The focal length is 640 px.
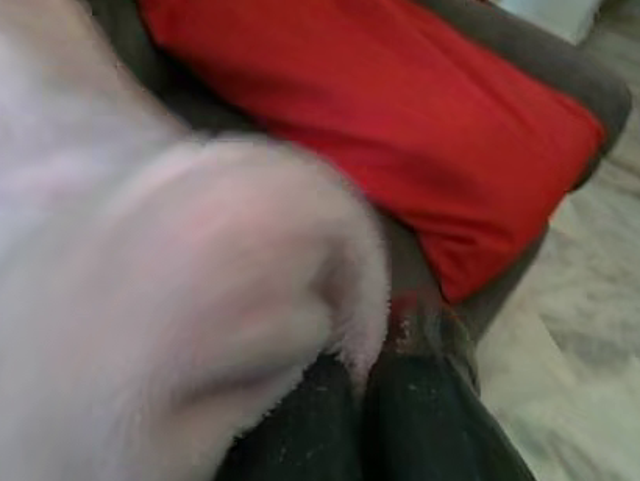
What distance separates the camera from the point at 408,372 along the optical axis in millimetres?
69

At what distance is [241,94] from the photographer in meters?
0.821

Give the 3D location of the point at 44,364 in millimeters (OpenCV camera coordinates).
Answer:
(-26, 12, 58)

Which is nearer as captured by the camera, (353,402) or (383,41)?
(353,402)

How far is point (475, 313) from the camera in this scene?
0.822m

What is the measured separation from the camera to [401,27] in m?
0.885

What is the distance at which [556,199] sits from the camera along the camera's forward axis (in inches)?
32.19

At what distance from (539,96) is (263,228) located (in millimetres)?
889

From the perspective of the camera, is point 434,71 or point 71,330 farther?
point 434,71

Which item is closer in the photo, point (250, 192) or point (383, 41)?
point (250, 192)

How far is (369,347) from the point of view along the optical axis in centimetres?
7.4

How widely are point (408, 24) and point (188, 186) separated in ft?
2.911

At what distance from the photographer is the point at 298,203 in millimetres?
69

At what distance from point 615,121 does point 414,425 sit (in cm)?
96.4

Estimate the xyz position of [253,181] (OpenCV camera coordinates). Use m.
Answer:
(-0.007, -0.006, 0.068)

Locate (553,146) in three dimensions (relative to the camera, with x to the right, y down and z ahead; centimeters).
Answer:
(30.2, -12.2, 83.7)

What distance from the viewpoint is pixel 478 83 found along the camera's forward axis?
0.865 metres

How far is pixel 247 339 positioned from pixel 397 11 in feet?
2.986

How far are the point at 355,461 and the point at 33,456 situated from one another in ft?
0.100

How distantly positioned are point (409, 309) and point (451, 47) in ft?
2.914

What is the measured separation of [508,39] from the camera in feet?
3.118
